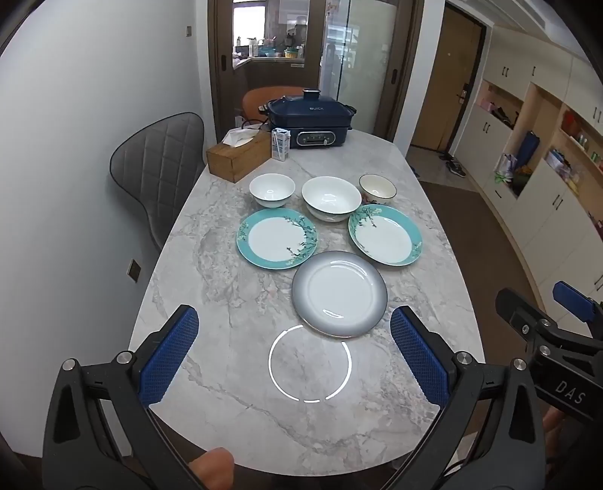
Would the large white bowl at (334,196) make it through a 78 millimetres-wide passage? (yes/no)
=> No.
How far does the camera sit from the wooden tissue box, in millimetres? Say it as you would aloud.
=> Six hundred eighty-nine millimetres.
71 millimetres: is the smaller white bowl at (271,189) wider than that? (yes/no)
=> Yes.
